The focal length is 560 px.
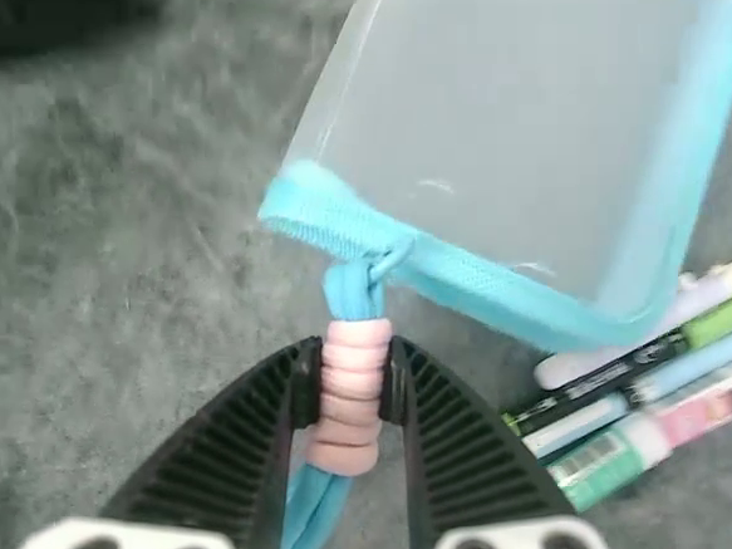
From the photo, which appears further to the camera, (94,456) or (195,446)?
(94,456)

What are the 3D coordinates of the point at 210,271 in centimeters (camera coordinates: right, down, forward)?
(-5.5, -0.1, 20.2)

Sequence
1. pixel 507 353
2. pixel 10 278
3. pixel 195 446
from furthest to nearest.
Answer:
pixel 507 353 → pixel 10 278 → pixel 195 446

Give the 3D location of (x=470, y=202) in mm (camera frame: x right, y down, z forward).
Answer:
(40, -27, 214)

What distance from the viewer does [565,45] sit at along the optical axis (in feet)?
0.704

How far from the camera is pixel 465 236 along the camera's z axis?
21.4cm

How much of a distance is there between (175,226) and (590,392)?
0.547ft

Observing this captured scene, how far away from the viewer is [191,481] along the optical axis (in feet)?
0.285

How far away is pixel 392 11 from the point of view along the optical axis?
203 millimetres

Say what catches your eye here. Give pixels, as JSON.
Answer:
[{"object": "clear blue-edged pouch", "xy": [529, 103]}]

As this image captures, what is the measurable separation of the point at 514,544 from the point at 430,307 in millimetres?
143

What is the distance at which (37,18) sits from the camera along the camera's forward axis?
17.8cm

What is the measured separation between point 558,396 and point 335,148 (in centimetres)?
12.7

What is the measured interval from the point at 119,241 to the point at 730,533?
272 millimetres

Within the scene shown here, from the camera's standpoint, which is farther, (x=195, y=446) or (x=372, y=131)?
(x=372, y=131)

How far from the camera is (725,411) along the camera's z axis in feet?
0.724

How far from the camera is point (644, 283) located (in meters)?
0.214

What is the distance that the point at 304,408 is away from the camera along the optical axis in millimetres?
118
